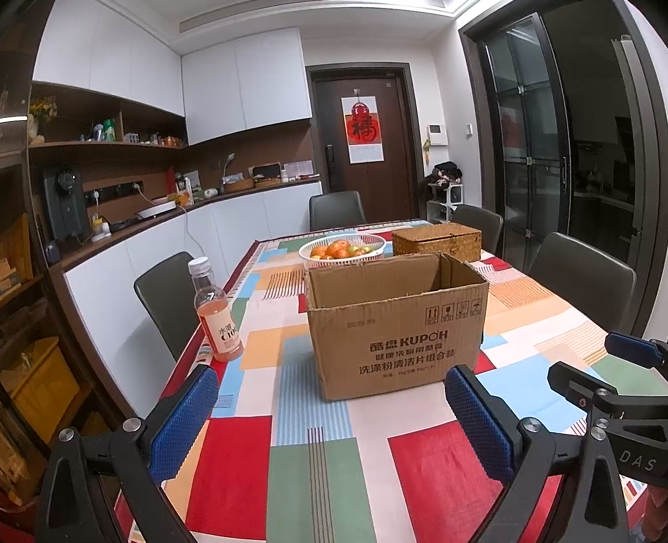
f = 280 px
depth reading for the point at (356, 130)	2366 mm
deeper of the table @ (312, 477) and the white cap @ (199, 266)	the white cap
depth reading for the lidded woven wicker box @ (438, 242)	712 mm
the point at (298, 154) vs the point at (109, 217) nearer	the point at (109, 217)
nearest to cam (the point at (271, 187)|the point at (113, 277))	the point at (113, 277)
